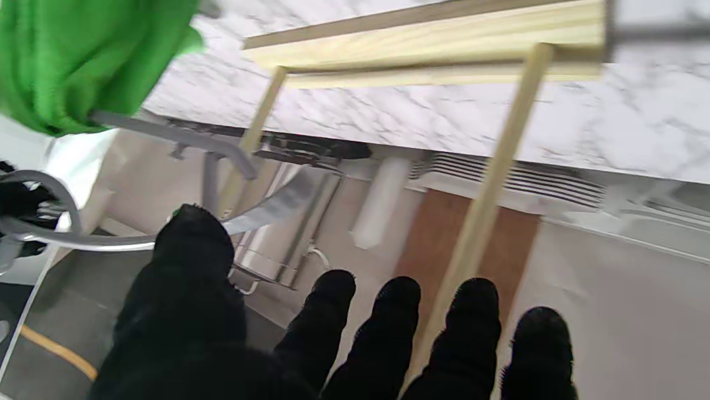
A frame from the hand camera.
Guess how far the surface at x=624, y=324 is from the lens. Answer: 393 millimeters.
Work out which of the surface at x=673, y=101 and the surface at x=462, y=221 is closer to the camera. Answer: The surface at x=673, y=101.
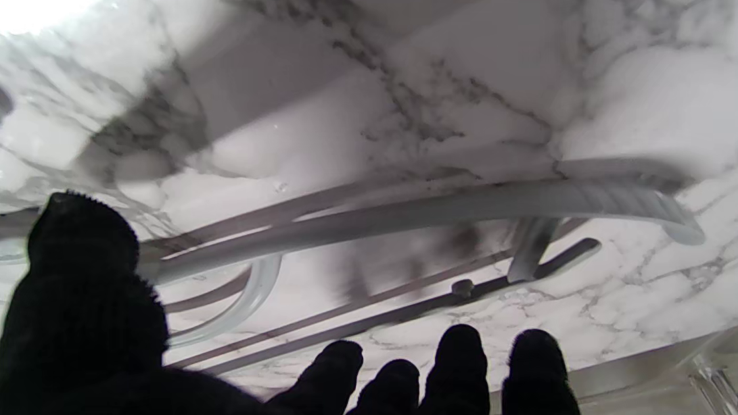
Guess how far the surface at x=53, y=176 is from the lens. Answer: 103 millimeters.
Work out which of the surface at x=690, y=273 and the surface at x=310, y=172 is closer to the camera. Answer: The surface at x=310, y=172.
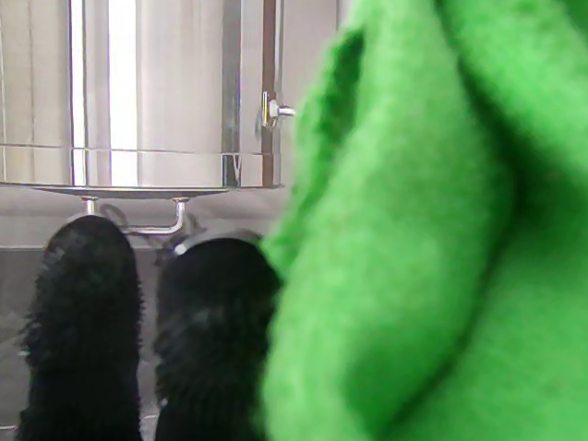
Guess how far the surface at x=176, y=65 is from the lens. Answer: 482 millimeters.
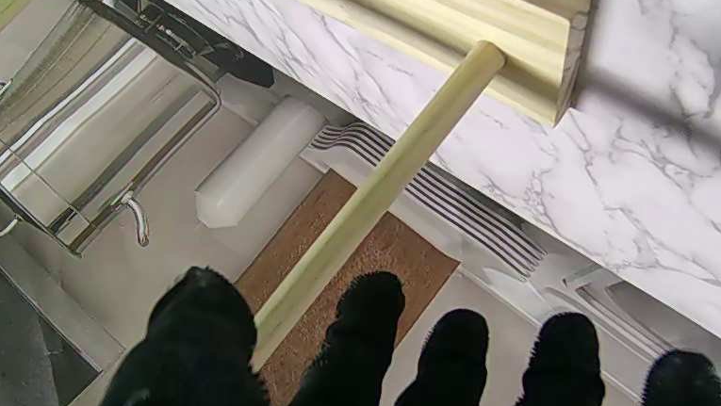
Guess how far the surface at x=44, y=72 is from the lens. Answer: 666 millimeters.
